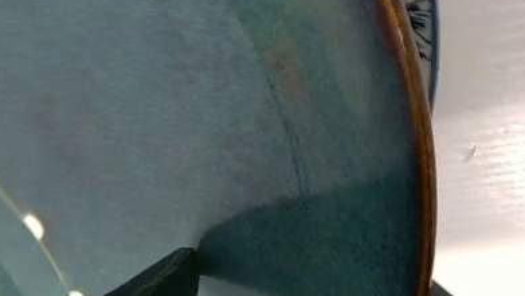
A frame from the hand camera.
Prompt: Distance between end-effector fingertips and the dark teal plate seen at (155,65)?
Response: Approximately 6.3 centimetres

